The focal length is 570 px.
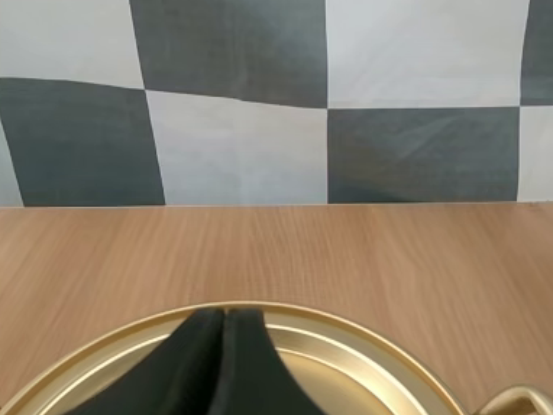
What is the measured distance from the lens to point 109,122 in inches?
19.12

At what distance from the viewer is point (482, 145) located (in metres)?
0.451

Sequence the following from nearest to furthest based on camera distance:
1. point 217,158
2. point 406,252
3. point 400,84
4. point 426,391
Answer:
point 426,391
point 406,252
point 400,84
point 217,158

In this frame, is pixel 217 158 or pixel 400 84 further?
pixel 217 158

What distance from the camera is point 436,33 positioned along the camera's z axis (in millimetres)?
426

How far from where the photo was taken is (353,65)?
43.5 cm

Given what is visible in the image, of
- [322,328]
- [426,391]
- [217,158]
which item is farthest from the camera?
[217,158]

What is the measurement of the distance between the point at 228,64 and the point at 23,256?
210 millimetres

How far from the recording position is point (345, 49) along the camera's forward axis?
0.432 metres

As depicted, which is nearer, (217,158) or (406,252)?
(406,252)

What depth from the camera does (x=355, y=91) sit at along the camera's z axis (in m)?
0.441

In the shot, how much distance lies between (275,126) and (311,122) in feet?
0.097

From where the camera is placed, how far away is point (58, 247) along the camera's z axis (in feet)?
1.375

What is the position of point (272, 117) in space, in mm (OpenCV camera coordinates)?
(-3, -73, 454)

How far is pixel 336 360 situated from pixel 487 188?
11.33 inches

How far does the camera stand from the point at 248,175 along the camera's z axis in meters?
0.476

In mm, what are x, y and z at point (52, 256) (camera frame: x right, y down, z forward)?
(-161, 35, 410)

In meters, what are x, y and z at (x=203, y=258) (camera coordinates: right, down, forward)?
(-0.052, 0.036, 0.407)

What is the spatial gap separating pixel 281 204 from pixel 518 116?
206 millimetres

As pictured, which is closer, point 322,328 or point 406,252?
point 322,328

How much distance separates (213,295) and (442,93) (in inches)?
9.35

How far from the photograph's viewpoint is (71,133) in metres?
0.498

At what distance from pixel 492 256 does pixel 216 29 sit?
267 mm
